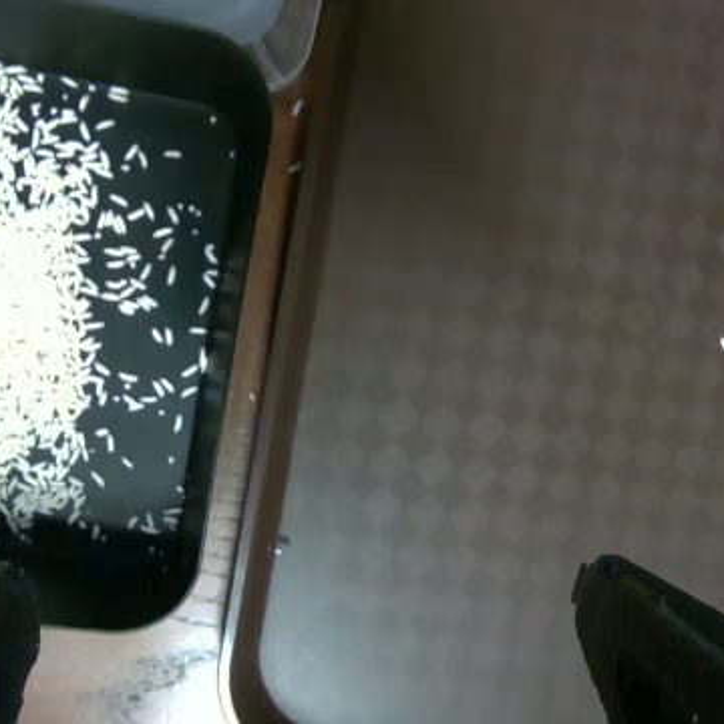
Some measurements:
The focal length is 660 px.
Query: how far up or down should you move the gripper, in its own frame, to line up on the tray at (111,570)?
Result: Down: 9.9 cm
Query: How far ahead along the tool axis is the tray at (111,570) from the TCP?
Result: 10.8 cm
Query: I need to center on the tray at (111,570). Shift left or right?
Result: Left
